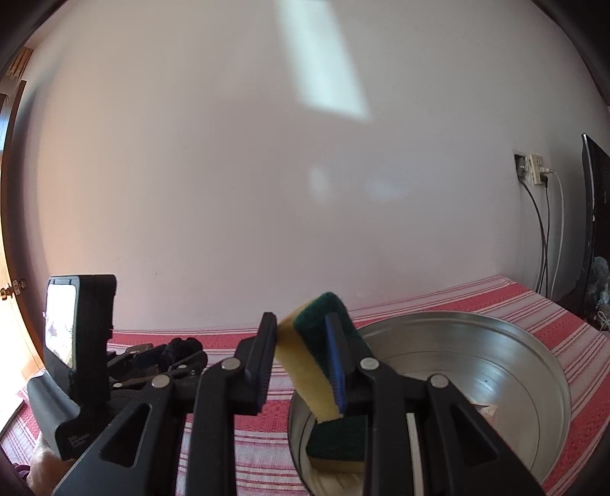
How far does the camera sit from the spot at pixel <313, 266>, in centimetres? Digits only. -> 42.9
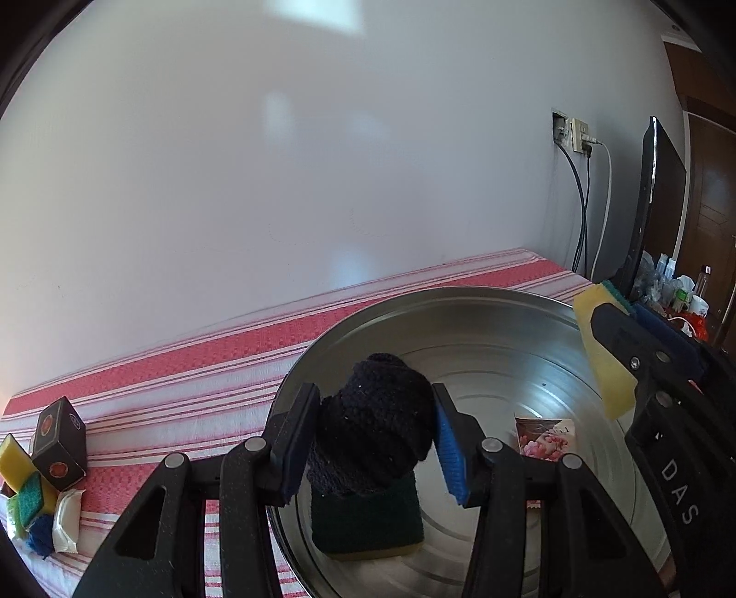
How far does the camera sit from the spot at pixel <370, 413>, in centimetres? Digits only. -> 9.3
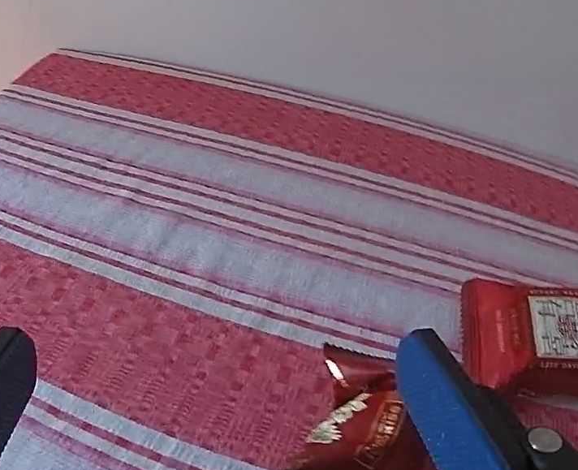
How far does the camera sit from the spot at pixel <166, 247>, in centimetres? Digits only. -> 22.4
